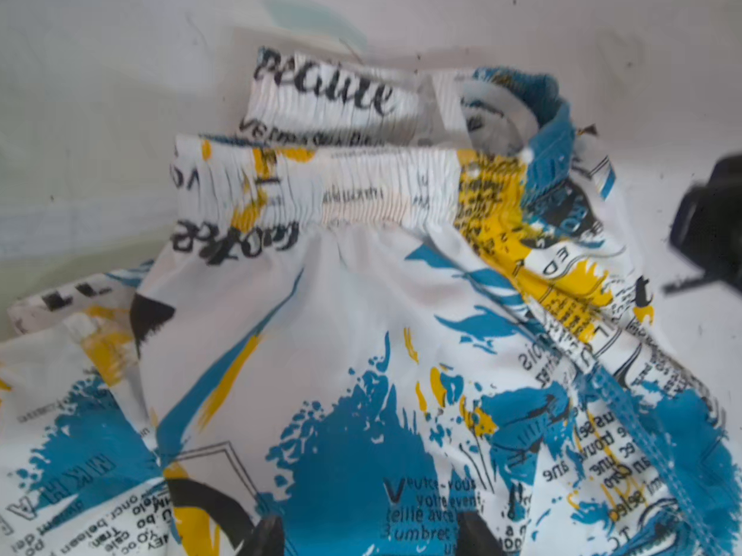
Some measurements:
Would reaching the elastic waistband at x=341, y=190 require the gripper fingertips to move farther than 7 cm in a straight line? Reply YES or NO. YES
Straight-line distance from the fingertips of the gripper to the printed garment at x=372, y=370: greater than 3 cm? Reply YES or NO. YES
